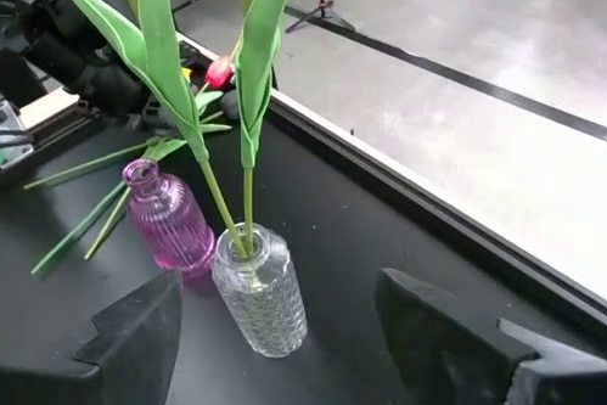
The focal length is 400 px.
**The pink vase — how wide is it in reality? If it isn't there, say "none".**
Approximately 5.6 cm.

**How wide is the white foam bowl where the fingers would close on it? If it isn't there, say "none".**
none

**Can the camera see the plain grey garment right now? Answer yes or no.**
No.

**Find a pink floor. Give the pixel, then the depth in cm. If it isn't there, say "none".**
none

